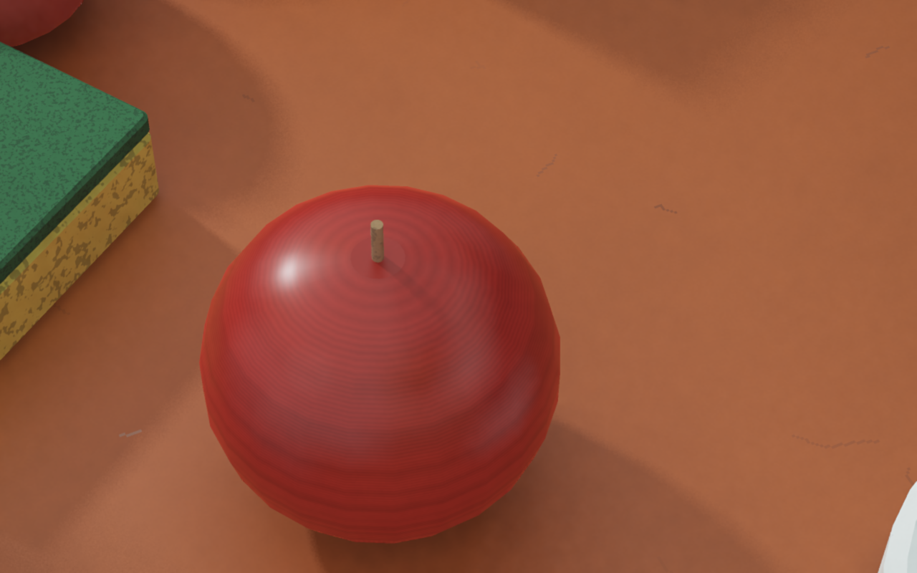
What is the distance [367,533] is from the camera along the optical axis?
0.433 meters

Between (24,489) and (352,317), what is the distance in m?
0.103

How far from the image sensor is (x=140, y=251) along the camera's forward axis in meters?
0.514

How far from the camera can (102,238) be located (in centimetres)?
50.8

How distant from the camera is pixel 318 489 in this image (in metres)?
0.422

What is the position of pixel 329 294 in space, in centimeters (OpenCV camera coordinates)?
(-2.6, 0.2, 41.7)

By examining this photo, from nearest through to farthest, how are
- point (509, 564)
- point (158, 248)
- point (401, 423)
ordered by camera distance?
point (401, 423), point (509, 564), point (158, 248)

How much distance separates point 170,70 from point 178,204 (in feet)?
0.155

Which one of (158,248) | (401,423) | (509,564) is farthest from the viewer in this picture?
(158,248)

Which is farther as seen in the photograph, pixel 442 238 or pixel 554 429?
pixel 554 429

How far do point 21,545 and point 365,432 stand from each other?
0.314 feet

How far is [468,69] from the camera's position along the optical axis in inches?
21.82

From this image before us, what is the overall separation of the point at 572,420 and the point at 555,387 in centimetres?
4.6

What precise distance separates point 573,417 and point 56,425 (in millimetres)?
119

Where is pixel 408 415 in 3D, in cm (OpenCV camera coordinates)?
(-1.0, 2.5, 41.2)

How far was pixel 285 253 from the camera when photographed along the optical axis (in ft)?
1.400

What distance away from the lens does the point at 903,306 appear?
50.5 centimetres

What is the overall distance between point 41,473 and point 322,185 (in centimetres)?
10.6

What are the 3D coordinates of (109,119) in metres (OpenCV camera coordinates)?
(-0.083, -0.040, 0.501)

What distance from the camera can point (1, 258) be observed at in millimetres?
474

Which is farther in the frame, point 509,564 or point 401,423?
point 509,564

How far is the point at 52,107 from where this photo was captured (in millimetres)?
503
